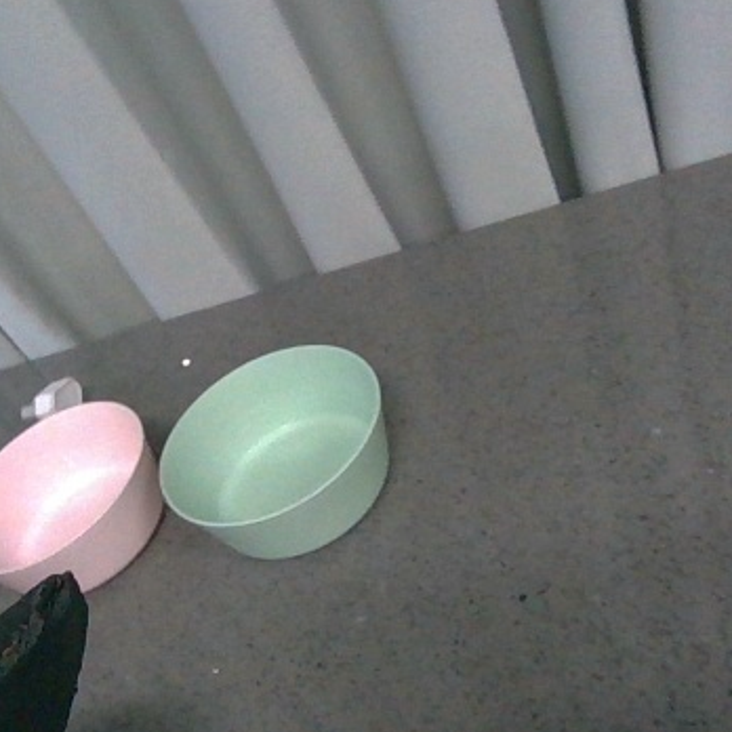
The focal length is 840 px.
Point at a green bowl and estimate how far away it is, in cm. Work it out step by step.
Location: (276, 457)
Endpoints: (161, 469), (386, 440)
Apparent span = sqrt((386 - 161)^2 + (469 - 440)^2) = 227 px
Physical span: about 11.5 cm
Distance = focal length * physical span / apparent span = 840 * 11.5 / 227 = 42.6 cm
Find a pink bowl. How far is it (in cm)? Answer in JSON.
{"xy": [66, 499], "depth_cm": 49.5}
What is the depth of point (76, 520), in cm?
48.1
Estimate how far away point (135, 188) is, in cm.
55.0
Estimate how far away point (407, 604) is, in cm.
36.0
